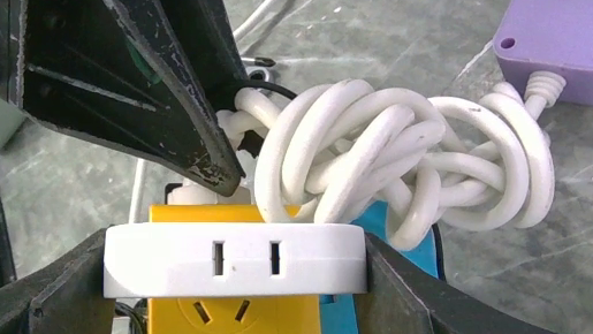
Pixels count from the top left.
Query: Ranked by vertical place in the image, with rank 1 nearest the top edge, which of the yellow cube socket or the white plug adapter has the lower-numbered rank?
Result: the white plug adapter
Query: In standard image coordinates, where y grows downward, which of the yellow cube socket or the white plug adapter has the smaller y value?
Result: the white plug adapter
